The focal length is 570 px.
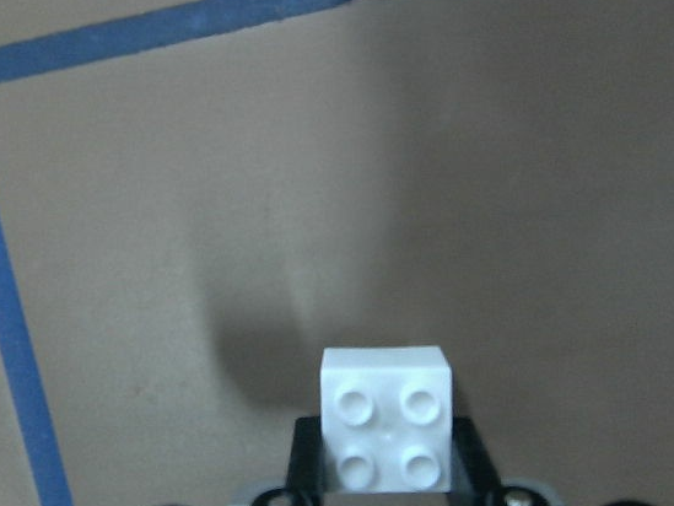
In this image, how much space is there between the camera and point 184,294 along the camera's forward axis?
0.576 feet

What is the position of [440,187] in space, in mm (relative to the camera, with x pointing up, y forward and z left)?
(19, 165, -30)

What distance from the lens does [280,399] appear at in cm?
17.9

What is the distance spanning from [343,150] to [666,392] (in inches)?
4.76

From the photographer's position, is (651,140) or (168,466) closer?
(651,140)

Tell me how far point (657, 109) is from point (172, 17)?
14.2cm

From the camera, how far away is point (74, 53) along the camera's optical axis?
0.542ft

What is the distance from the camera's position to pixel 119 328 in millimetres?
178

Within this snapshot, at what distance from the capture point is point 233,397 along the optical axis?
17.9 centimetres

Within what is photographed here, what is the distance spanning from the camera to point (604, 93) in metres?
0.16

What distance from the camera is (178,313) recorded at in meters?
0.18

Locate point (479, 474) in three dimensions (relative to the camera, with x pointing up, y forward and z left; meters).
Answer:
(-0.049, 0.126, -0.031)

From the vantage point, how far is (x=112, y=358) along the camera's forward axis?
179mm

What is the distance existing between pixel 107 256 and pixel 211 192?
38 mm

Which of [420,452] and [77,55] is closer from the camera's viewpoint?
[420,452]

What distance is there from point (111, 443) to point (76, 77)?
0.371 ft

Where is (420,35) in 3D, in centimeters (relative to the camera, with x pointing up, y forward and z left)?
(6.2, 16.0, -2.4)

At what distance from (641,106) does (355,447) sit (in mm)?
124

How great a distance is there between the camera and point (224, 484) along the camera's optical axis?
18.3cm

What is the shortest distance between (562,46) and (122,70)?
128 mm
